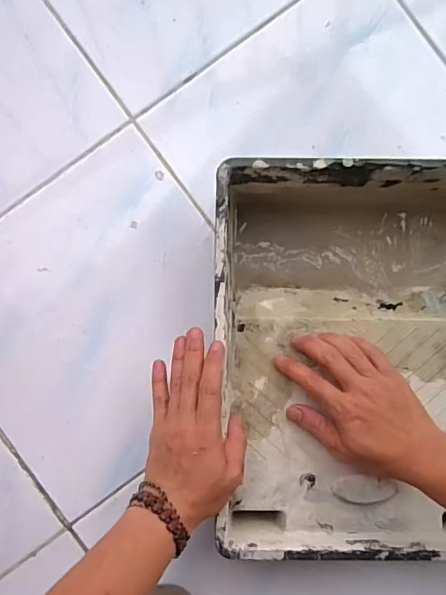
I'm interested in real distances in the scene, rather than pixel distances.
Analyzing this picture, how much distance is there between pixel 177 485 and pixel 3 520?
0.718ft

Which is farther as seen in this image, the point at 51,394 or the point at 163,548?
the point at 51,394

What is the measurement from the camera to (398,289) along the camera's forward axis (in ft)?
1.700

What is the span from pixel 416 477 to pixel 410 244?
0.248 meters

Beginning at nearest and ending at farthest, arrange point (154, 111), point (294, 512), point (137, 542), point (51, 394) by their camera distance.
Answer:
point (137, 542), point (294, 512), point (51, 394), point (154, 111)

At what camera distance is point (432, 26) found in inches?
22.53

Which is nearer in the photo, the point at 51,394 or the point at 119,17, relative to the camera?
the point at 51,394

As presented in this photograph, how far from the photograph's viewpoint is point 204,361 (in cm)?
42.3

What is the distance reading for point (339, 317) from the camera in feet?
1.610

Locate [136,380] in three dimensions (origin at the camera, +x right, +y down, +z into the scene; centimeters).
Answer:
(-9.1, 8.8, 50.4)

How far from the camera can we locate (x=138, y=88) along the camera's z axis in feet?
1.804

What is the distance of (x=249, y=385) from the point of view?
46.7 centimetres

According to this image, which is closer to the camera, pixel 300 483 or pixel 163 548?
pixel 163 548

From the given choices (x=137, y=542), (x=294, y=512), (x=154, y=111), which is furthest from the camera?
(x=154, y=111)

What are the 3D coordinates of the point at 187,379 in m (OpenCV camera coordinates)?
(-0.031, 0.072, 0.421)

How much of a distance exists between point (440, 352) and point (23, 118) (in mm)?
489

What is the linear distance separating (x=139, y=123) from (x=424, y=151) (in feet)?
0.982

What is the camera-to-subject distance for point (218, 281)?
44.5cm

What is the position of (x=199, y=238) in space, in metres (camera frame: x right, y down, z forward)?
(-0.025, -0.059, 0.523)

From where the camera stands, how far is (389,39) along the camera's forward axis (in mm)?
567

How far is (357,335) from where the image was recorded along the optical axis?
477 millimetres

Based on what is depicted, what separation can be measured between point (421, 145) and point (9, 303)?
1.512 feet

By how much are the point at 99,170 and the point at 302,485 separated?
0.380 m
